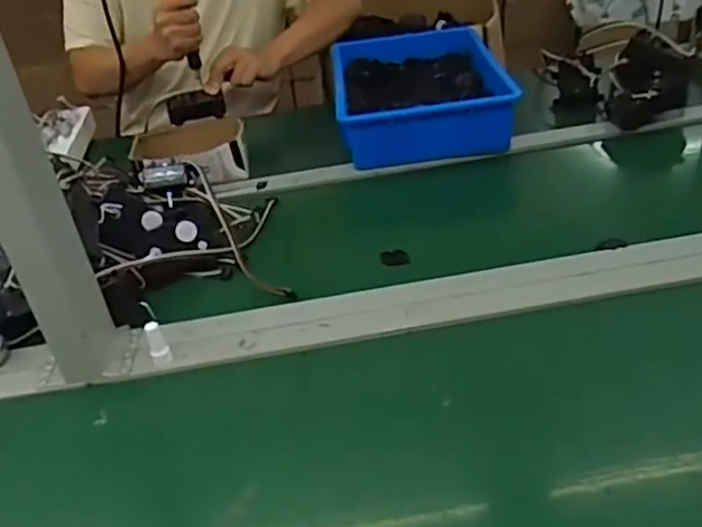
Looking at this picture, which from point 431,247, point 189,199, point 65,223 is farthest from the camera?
point 431,247

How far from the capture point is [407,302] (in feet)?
2.533

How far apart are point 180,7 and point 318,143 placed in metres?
0.362

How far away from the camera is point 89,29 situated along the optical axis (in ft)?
4.479

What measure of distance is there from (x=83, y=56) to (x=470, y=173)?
787mm

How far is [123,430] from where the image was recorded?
27.32 inches

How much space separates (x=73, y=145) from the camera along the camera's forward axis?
125.5 cm

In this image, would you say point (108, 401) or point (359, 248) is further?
point (359, 248)

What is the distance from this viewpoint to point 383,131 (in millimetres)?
1059

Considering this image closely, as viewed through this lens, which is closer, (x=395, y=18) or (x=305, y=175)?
(x=305, y=175)

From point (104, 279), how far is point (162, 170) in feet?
0.844

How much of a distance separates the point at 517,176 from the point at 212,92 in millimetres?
558

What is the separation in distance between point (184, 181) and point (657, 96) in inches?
29.31

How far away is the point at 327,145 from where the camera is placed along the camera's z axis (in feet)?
4.460

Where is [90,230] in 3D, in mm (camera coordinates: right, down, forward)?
(-312, -39, 829)

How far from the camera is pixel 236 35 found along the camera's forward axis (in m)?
1.427

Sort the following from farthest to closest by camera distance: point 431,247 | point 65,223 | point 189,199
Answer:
1. point 431,247
2. point 189,199
3. point 65,223

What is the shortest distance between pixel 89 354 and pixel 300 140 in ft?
2.553

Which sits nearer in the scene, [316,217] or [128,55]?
[316,217]

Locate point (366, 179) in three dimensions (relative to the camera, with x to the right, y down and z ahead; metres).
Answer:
(0.024, -0.131, 1.074)

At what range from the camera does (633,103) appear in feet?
3.577

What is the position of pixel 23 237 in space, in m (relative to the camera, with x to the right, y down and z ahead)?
(-0.299, -0.024, 0.631)

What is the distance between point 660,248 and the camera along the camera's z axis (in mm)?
800
